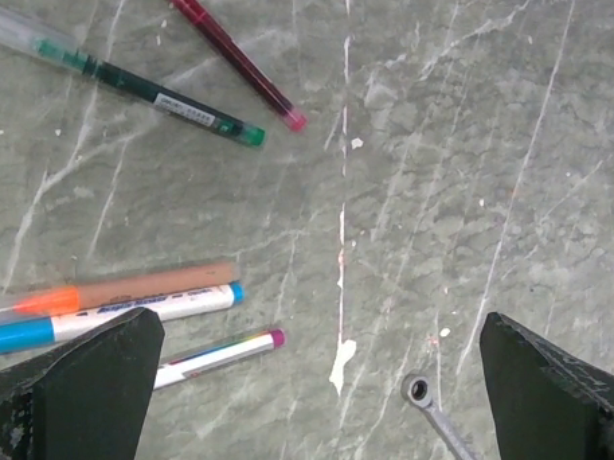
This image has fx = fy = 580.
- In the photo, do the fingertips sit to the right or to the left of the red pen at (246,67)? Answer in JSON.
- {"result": "right"}
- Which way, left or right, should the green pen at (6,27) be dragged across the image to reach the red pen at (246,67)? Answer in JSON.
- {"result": "right"}
